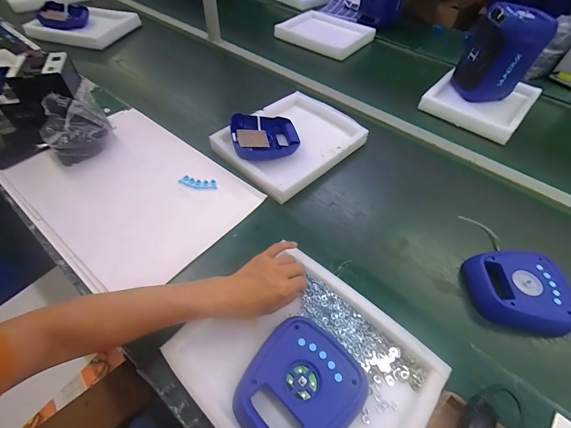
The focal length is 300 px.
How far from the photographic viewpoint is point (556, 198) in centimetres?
75.1

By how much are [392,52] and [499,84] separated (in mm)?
455

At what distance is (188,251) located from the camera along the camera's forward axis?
0.917 m

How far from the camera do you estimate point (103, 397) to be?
809 millimetres

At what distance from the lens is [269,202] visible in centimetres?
69.5

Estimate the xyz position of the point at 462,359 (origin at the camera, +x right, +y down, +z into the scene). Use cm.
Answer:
(29.9, 24.7, 50.6)

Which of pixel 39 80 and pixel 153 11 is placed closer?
pixel 39 80

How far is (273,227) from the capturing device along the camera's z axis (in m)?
0.669

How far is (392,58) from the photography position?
48.79 inches

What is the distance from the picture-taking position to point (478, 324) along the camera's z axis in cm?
55.4

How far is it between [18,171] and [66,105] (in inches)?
7.78

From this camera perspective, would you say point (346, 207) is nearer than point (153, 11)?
Yes

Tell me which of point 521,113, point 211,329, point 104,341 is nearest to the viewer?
point 104,341

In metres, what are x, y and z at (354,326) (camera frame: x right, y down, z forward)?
(0.117, 0.192, 0.510)

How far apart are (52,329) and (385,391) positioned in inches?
18.76

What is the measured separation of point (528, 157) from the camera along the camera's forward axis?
0.877 m

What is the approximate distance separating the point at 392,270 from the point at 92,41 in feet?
4.384

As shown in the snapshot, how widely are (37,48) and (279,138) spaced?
105.4 cm

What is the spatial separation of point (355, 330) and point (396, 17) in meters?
1.474

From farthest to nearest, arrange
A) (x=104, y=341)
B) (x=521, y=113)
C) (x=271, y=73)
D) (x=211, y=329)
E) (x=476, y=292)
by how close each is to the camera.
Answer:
(x=271, y=73) > (x=521, y=113) > (x=476, y=292) > (x=211, y=329) > (x=104, y=341)

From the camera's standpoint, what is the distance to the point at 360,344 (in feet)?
1.624

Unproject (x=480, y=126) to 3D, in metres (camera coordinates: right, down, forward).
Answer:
(0.589, -0.263, 0.900)

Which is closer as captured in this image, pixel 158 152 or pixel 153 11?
pixel 158 152
